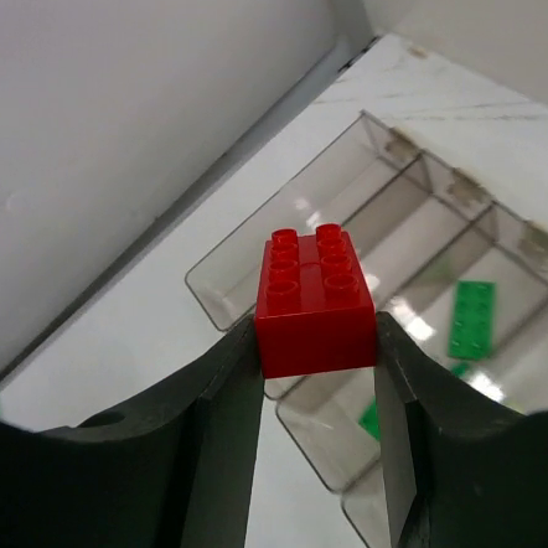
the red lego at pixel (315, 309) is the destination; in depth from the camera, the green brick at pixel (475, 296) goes closer
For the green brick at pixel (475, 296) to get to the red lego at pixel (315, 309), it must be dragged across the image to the left.
